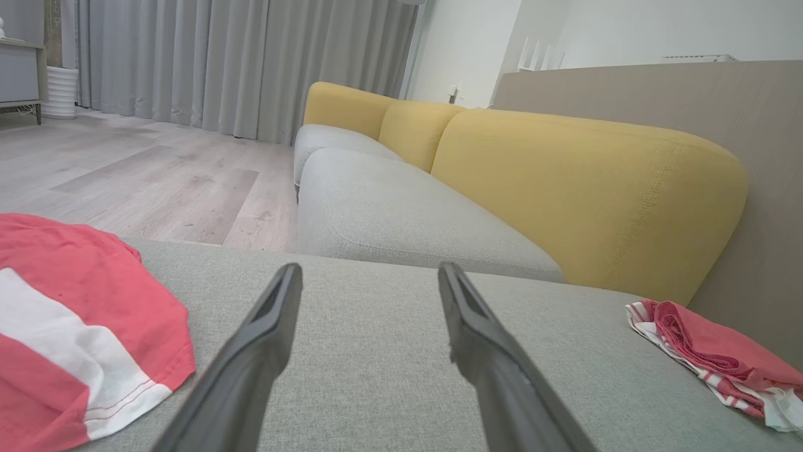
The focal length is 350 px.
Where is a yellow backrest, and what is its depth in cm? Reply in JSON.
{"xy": [617, 192], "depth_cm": 73.1}
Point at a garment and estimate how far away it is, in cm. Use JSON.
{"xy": [45, 307], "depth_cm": 21.3}
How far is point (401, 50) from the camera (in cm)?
345.6
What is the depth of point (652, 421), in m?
0.276
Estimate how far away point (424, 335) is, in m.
0.317
